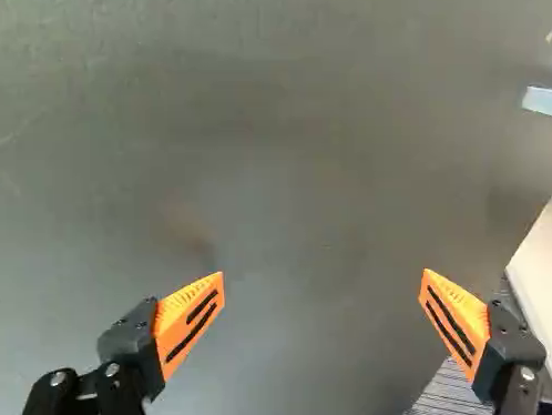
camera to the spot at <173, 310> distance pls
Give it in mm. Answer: About 142 mm
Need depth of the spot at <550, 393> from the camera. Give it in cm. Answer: About 8 cm
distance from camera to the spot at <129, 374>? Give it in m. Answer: About 0.11 m
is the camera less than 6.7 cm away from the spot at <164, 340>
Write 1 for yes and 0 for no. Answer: 0
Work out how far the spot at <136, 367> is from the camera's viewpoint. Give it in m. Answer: About 0.12 m
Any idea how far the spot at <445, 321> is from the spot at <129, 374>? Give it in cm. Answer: About 15 cm
